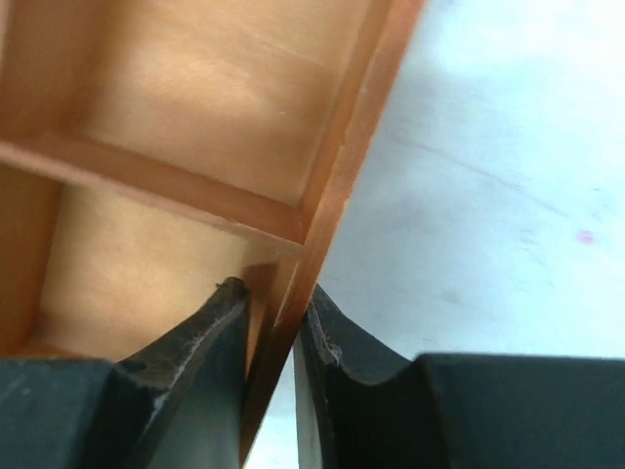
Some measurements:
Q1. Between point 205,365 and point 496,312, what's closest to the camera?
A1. point 205,365

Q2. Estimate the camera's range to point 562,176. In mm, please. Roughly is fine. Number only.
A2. 159

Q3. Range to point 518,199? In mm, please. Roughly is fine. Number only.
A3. 161

